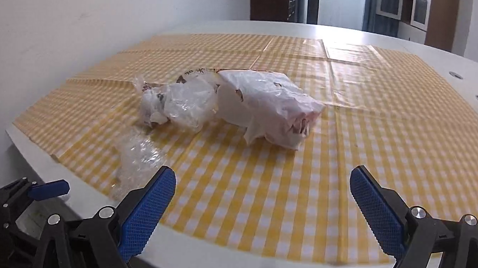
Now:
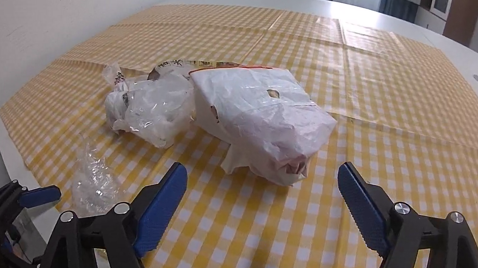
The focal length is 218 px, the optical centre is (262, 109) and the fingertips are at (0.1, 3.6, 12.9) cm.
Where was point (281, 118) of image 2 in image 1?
[286, 94]
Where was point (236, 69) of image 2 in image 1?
[248, 71]
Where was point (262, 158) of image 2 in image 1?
[275, 123]
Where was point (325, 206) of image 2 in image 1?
[325, 162]
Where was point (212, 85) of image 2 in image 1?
[235, 78]
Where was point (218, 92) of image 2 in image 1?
[241, 81]
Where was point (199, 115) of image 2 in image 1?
[221, 107]
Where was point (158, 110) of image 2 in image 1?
[190, 103]
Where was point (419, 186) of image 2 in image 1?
[398, 148]
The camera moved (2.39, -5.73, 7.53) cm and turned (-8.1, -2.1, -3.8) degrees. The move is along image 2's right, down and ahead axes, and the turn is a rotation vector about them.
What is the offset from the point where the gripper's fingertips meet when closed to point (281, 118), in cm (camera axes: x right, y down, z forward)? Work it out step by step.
In image 1: (286, 94)
Lens distortion: small
With the camera's turn undone = (286, 94) rotated by (8.1, 2.1, 3.8) degrees = (297, 64)
Shift in y = 64 − 118 = -54 px
Pixels from centre = 64 − 109 = -45 px
Depth = (focal length × move down − pixels from centre × move ahead) ÷ shift = (218 × (-5.73) − (-45) × 7.53) ÷ (-54) = (-1249.14 − (-338.85)) ÷ (-54) = -910.29 ÷ (-54) = 16.9 cm
Right of the camera = (x − centre x) × depth ÷ focal length = (281 − 262) × 16.9 ÷ 218 = 1.5 cm
Down from the camera = (y − centre y) × depth ÷ focal length = (118 − 109) × 16.9 ÷ 218 = 0.7 cm
Offset = (right, down, depth) − fingertips = (1.5, 0.7, 16.9) − (0.1, 3.6, 12.9) = (1.4, -2.9, 4.0) cm
Would closing now pinch that exact spot? no
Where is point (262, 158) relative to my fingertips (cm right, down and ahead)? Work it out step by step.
In image 1: (275, 123)
Lens distortion: small
With the camera's turn undone = (275, 123) rotated by (8.1, 2.1, 3.8) degrees = (283, 93)
Shift in y = 93 − 158 = -65 px
Pixels from centre = 93 − 109 = -16 px
Depth = (focal length × move down − pixels from centre × move ahead) ÷ shift = (218 × (-5.73) − (-16) × 7.53) ÷ (-65) = (-1249.14 − (-120.48)) ÷ (-65) = -1128.66 ÷ (-65) = 17.4 cm
Right of the camera = (x − centre x) × depth ÷ focal length = (262 − 262) × 17.4 ÷ 218 = 0.0 cm
Down from the camera = (y − centre y) × depth ÷ focal length = (158 − 109) × 17.4 ÷ 218 = 3.9 cm
Offset = (right, down, depth) − fingertips = (0.0, 3.9, 17.4) − (0.1, 3.6, 12.9) = (-0.1, 0.3, 4.5) cm
Would closing now pinch that exact spot? no
